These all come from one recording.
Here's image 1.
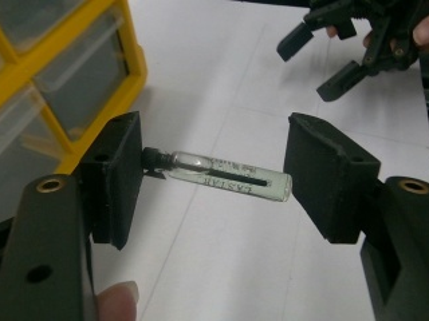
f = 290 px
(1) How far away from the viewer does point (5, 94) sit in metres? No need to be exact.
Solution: 0.18 m.
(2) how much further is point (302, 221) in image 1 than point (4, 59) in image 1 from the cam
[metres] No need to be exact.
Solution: 0.07 m.
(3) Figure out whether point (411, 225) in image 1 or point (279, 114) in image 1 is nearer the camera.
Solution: Point (411, 225) in image 1.
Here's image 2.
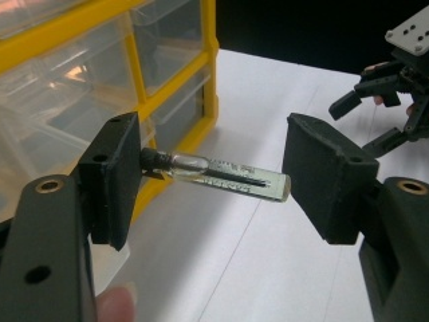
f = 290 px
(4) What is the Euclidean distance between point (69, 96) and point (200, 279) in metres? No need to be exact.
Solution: 0.19 m.
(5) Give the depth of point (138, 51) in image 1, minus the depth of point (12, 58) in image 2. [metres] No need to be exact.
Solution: 0.16 m.
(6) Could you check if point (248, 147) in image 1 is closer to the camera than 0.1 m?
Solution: No.
